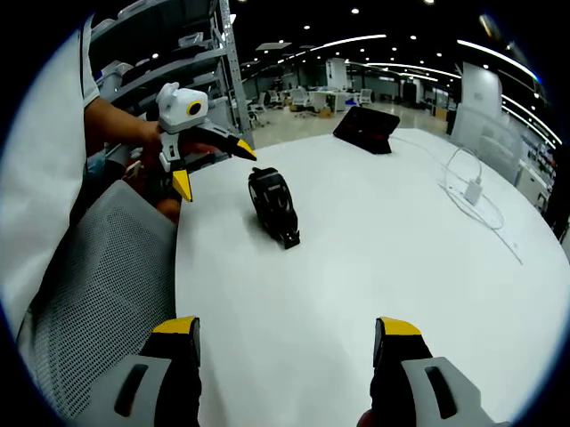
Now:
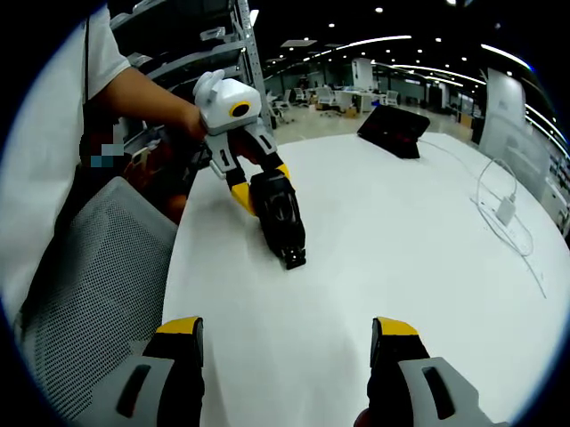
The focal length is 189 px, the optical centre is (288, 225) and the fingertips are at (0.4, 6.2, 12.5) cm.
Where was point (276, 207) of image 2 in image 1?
[275, 197]
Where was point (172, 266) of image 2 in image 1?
[178, 261]
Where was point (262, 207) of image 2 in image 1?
[262, 198]
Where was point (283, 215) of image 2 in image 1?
[281, 203]
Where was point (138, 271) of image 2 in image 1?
[143, 268]
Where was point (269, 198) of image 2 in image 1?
[268, 190]
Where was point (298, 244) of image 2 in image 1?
[293, 227]
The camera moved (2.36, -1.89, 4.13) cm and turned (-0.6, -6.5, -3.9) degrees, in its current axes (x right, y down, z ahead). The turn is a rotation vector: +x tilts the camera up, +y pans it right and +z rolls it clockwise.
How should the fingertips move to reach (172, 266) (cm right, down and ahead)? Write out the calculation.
Match in image 1: (178, 261)
Lens distortion: too large to triangulate
Depth ~ 23.2 cm
Right of the camera ~ -16.7 cm
Down from the camera ~ 5.9 cm
From the fingertips = (right, down, depth) - fingertips = (-16.7, 5.9, 23.2) - (0.4, 6.2, 12.5) = (-17.1, -0.3, 10.7) cm
Would closing now pinch that exact spot? no
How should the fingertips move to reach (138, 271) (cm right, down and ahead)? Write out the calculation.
Match in image 1: (143, 268)
Lens distortion: too large to triangulate
Depth ~ 21.2 cm
Right of the camera ~ -22.5 cm
Down from the camera ~ 7.0 cm
From the fingertips = (right, down, depth) - fingertips = (-22.5, 7.0, 21.2) - (0.4, 6.2, 12.5) = (-22.9, 0.8, 8.7) cm
Would closing now pinch that exact spot? no
